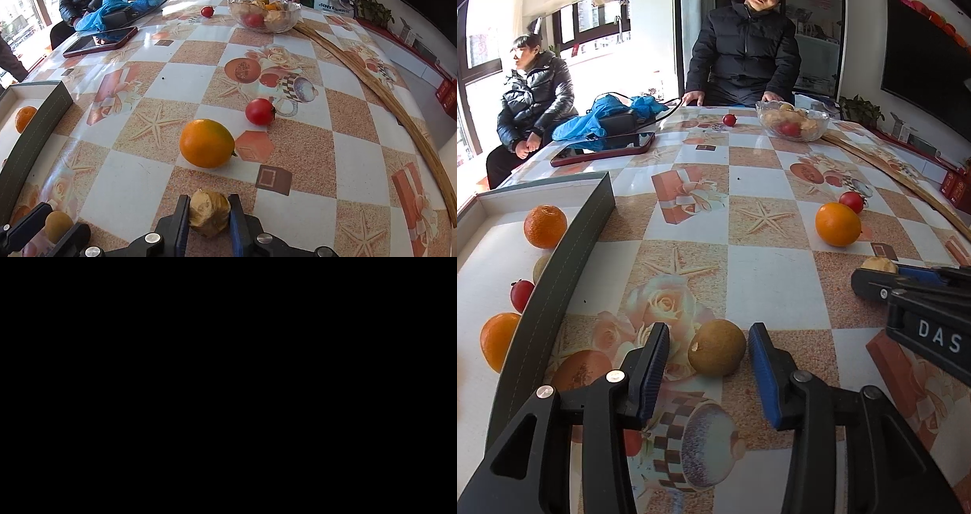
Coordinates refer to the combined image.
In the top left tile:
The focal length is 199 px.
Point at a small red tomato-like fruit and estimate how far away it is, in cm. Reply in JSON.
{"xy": [260, 112], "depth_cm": 15.1}
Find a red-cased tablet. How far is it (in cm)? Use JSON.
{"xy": [101, 42], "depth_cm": 28.8}
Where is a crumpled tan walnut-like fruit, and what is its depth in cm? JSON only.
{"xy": [209, 213], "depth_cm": 10.0}
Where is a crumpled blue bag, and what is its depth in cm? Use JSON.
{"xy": [117, 8], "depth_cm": 31.4}
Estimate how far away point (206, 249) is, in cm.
11.4
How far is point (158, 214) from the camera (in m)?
0.128
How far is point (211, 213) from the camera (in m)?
0.100
